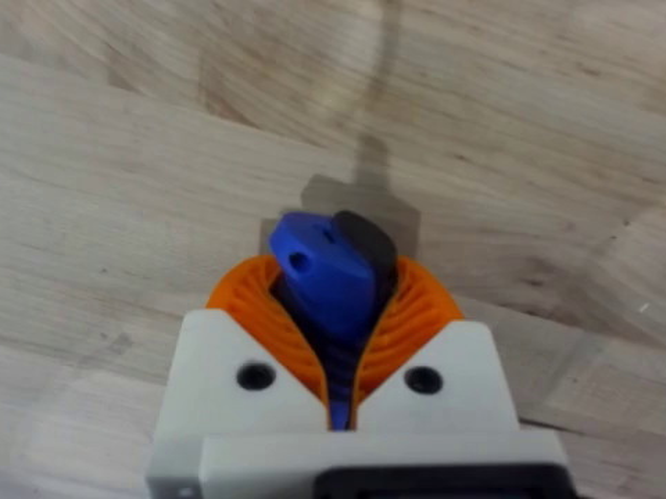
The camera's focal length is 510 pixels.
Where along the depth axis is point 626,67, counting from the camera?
17.9cm

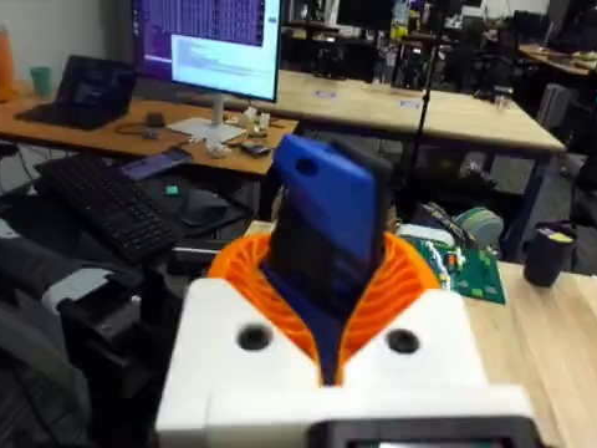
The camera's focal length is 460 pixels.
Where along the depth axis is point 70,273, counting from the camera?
41.5cm

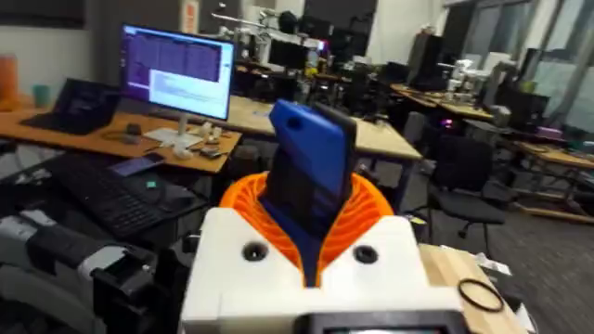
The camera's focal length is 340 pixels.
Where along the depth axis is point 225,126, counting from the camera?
211.9cm

